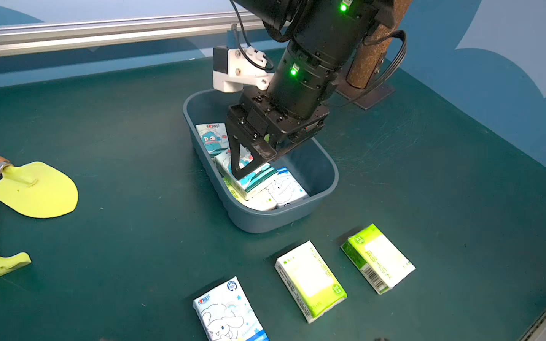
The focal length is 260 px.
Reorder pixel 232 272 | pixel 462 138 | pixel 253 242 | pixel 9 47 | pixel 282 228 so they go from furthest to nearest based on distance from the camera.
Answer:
pixel 462 138, pixel 9 47, pixel 282 228, pixel 253 242, pixel 232 272

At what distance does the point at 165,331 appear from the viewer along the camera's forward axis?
0.239 meters

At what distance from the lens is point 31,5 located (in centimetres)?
40.9

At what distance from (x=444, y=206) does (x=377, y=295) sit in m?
0.212

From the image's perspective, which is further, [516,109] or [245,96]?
[516,109]

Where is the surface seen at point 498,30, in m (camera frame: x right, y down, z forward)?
(0.464, -0.269, 0.621)

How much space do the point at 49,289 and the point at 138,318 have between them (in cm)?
10.1

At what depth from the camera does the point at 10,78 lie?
420 mm

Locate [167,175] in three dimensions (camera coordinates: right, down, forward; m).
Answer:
(-0.157, 0.008, 0.361)

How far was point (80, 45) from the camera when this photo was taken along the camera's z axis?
1.406 ft

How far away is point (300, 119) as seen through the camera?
26.0cm

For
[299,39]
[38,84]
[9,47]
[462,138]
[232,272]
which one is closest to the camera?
[299,39]

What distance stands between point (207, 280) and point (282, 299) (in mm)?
90

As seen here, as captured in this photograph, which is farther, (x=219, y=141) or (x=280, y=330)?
(x=219, y=141)

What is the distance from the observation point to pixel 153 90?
0.479 metres

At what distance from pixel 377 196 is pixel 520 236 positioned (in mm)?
228

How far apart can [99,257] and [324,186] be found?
0.980 ft

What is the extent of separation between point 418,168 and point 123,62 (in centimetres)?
60.6

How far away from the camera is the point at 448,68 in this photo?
2.280 ft

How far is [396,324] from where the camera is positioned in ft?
0.985

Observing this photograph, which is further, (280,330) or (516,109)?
(516,109)

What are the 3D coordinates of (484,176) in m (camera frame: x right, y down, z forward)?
(0.382, 0.014, 0.513)

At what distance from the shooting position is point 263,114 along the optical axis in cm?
25.6
